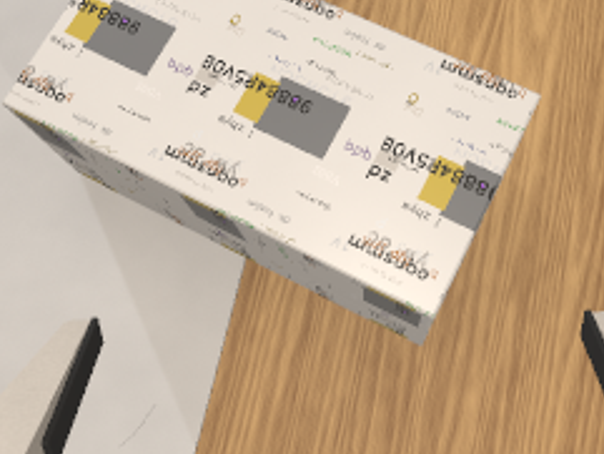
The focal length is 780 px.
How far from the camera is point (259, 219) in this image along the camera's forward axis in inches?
9.67

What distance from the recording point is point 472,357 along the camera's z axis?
300 millimetres

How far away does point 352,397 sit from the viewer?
0.987 ft

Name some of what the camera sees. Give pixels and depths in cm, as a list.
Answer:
- box (274,124): 25.4 cm

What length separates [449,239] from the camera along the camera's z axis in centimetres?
23.8

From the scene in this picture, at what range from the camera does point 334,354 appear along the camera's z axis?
30.6cm
